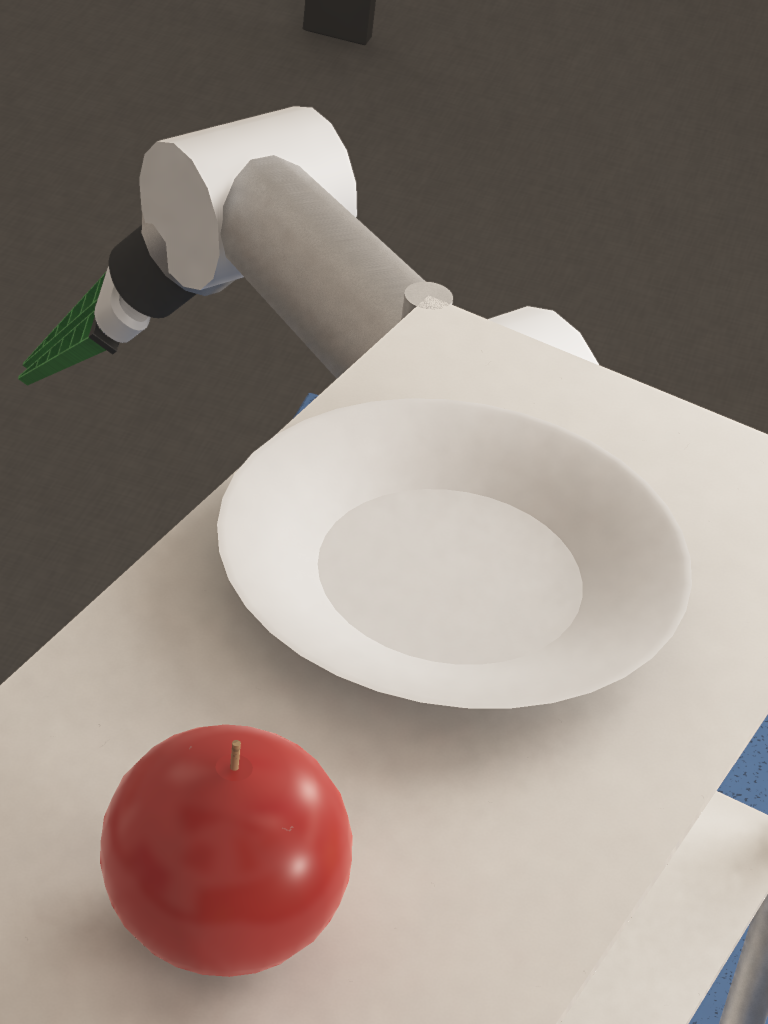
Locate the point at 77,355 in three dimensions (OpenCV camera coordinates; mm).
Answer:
(-228, -116, 1719)

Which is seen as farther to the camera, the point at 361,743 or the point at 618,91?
the point at 618,91

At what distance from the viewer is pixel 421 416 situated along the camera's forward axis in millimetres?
911

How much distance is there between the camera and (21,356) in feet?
11.077

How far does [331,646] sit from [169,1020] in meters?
0.163

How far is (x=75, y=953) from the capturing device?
708 millimetres

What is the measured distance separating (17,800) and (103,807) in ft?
0.092

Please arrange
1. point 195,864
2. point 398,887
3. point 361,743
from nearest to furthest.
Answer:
point 195,864 < point 398,887 < point 361,743

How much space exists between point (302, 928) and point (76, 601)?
2330 mm

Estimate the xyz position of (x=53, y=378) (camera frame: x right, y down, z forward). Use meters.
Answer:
(-0.478, -0.193, 3.343)

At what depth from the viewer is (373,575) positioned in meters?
0.854

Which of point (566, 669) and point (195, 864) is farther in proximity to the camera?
point (566, 669)

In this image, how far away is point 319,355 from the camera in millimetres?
1412

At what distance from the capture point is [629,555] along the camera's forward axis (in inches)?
34.09

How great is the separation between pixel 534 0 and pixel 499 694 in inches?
149.72

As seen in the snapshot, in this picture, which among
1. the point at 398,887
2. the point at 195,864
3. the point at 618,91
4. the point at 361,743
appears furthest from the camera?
the point at 618,91

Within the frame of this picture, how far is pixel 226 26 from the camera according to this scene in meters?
4.228

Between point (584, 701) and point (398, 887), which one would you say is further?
point (584, 701)

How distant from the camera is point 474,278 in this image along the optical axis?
3665 millimetres

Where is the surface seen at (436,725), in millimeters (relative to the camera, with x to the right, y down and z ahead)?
(18, 74, 802)

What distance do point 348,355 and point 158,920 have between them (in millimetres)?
719

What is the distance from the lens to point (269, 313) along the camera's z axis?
11.579 ft

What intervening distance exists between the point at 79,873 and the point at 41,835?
20 millimetres
